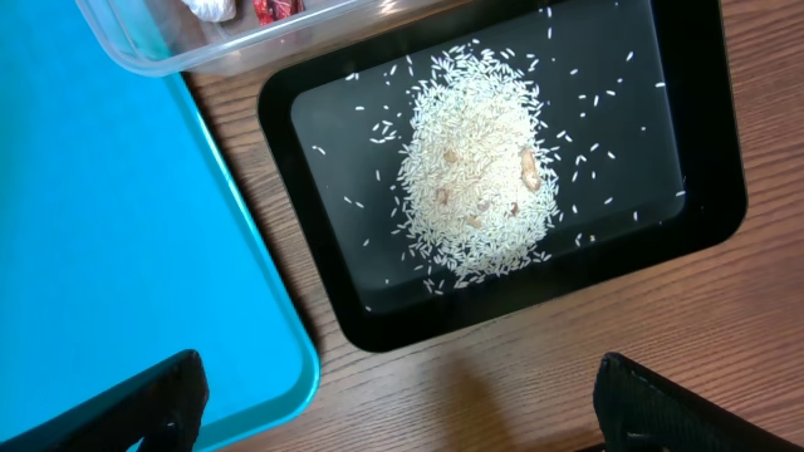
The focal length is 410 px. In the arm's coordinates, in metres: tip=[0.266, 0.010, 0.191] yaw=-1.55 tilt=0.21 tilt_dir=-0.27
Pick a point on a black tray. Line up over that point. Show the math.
Black tray: pixel (666, 127)
Spot straight below the gripper: (382, 212)
Error right in the picture ~ 0.197 m
Error up in the picture ~ 0.059 m
Picture right, in the arm's axes = (cos(yaw), sin(yaw)) = (cos(-1.55), sin(-1.55)) = (0.021, -1.000)
Picture up, in the arm's axes = (-sin(yaw), cos(yaw)) = (1.000, 0.021)
Move = error right * picture right + error up * picture up = 0.197 * (0.021, -1.000) + 0.059 * (1.000, 0.021) = (0.063, -0.196) m
Goal = tip + move = (0.266, 0.010) + (0.063, -0.196) = (0.329, -0.186) m
Distance to move = sqrt(0.063**2 + (-0.196)**2) = 0.206 m
Already lined up (within 0.02 m)? 0.206 >= 0.02, so no
